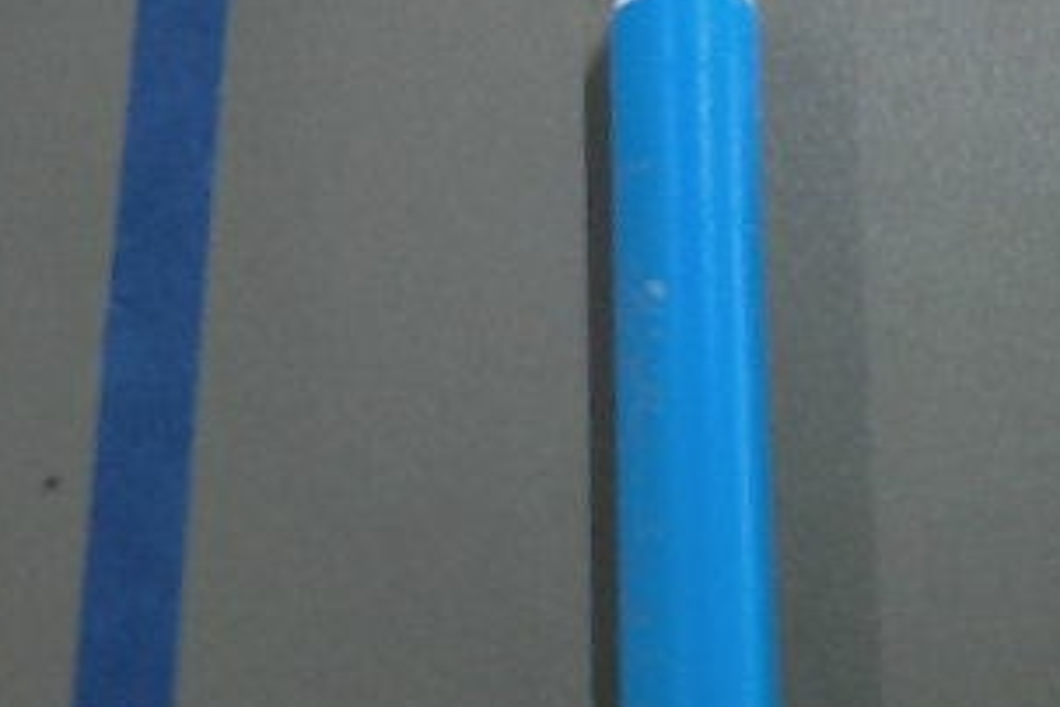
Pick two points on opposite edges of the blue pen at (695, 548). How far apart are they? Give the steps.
True span ≈ 1.4 cm
Opposite edges: (621, 549), (772, 547)
Span in pixels = √((772 - 621)² + (549 - 547)²) = 151 px
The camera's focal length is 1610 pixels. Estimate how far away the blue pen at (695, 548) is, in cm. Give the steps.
Depth = focal length × true span / span in pixels = 1610 × 1.4 / 151 = 14.9 cm
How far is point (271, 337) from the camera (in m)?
0.170
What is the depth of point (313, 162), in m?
0.175
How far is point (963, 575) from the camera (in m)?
0.166
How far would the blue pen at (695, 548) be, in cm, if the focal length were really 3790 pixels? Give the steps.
Depth = focal length × true span / span in pixels = 3790 × 1.4 / 151 = 35.1 cm
